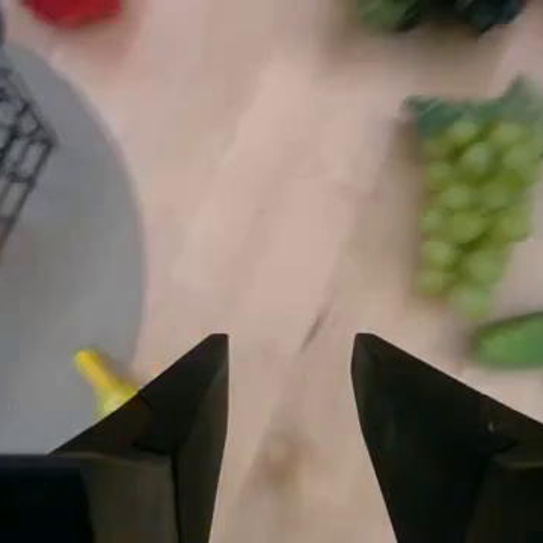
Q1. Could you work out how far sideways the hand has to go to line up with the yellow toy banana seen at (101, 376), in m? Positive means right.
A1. -0.094

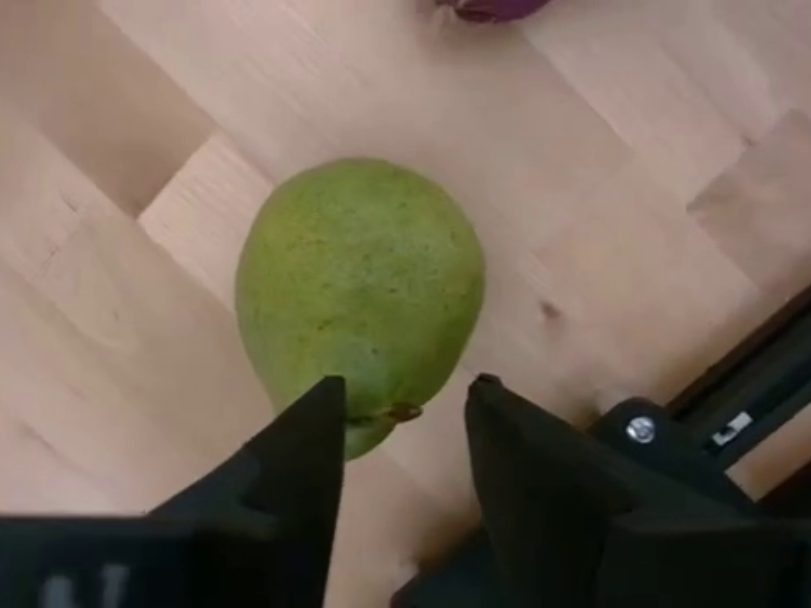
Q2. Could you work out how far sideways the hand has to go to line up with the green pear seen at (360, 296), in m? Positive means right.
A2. -0.011

